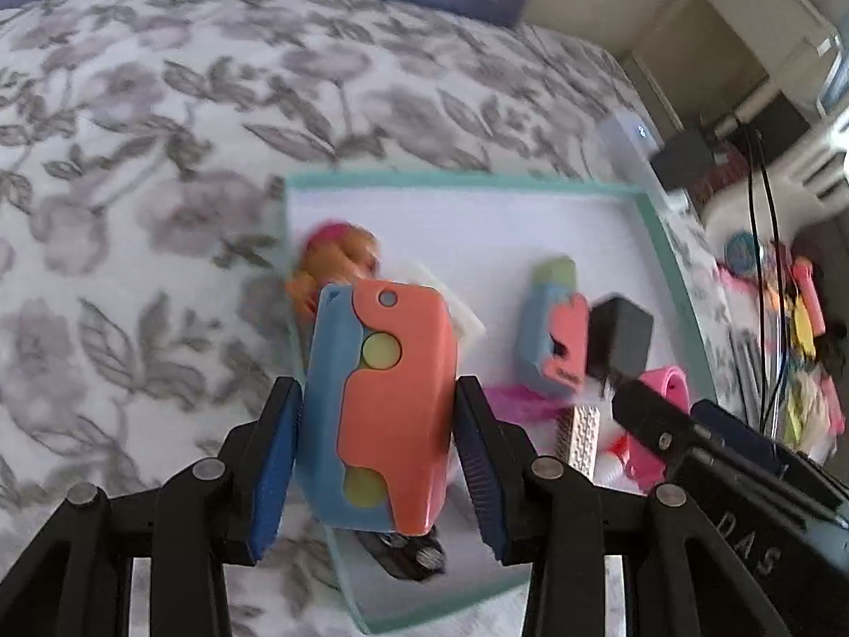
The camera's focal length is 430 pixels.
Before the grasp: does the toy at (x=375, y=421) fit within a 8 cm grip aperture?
yes
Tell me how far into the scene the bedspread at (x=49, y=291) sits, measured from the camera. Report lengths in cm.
roughly 19.1 cm
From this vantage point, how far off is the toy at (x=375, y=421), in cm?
roughly 10.5 cm
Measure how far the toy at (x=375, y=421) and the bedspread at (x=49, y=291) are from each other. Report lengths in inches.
roughly 8.0 in
